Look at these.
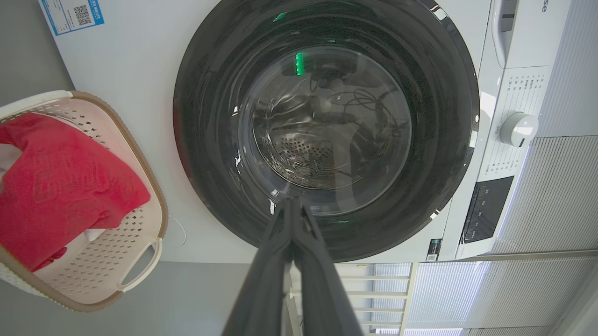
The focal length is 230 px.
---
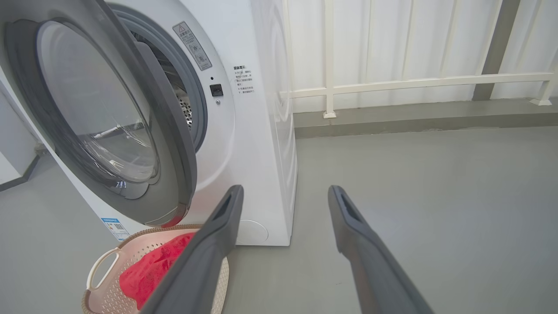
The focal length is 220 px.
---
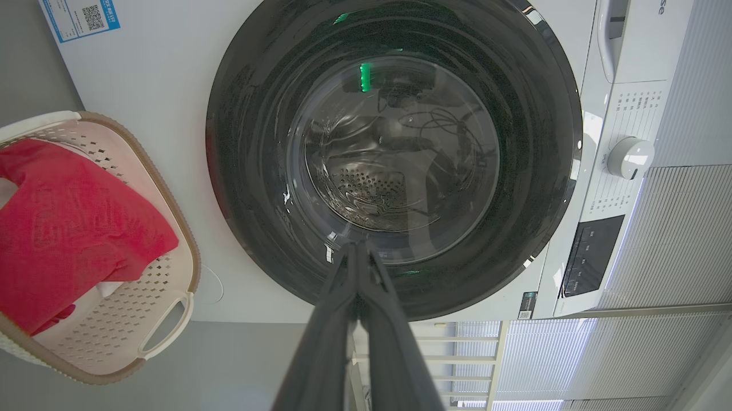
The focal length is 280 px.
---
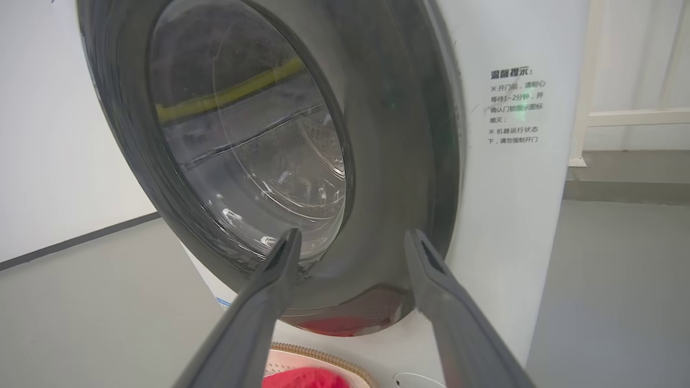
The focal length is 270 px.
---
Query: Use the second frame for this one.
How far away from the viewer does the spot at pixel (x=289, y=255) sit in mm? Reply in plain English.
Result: The spot at pixel (x=289, y=255) sits about 561 millimetres away.
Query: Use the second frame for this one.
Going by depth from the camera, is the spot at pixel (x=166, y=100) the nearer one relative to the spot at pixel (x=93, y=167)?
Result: yep
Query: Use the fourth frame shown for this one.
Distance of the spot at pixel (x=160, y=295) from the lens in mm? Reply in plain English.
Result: I'd estimate 791 millimetres.
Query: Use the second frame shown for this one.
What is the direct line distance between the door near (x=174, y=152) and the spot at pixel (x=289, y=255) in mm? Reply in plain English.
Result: Somewhere around 424 millimetres.
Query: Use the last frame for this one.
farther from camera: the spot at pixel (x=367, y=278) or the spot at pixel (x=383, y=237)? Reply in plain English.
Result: The spot at pixel (x=367, y=278) is the more distant one.
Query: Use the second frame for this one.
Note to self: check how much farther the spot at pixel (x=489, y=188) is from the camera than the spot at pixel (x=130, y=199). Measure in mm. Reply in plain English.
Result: Roughly 214 millimetres.
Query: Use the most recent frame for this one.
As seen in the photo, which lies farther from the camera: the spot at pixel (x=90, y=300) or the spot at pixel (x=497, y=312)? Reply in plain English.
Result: The spot at pixel (x=90, y=300), I'd say.
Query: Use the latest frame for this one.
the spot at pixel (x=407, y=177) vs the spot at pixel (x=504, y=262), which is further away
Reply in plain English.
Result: The spot at pixel (x=504, y=262) is more distant.
